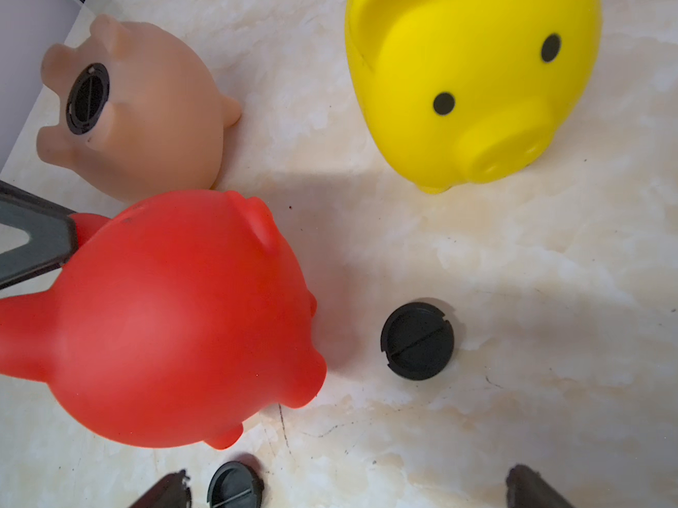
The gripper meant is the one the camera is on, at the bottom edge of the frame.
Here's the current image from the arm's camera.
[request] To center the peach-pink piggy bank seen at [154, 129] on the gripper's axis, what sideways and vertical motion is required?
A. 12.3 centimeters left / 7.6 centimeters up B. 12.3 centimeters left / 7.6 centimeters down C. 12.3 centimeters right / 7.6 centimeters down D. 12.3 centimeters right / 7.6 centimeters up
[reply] A
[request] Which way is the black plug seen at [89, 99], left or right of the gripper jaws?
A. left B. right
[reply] A
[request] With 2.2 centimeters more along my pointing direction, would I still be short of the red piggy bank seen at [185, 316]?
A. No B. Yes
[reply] B
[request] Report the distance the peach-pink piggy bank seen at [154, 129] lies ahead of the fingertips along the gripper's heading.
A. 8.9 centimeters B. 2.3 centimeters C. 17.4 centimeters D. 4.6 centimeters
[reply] C
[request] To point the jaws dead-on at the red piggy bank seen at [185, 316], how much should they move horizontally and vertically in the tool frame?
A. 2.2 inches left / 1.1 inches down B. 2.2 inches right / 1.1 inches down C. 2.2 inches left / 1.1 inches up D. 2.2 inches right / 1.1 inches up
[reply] C
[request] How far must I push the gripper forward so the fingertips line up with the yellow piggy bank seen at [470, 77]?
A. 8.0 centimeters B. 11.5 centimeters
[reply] A
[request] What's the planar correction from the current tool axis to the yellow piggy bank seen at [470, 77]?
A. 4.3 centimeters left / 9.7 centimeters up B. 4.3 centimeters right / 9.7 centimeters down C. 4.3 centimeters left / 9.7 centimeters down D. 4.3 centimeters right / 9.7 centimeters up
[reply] D
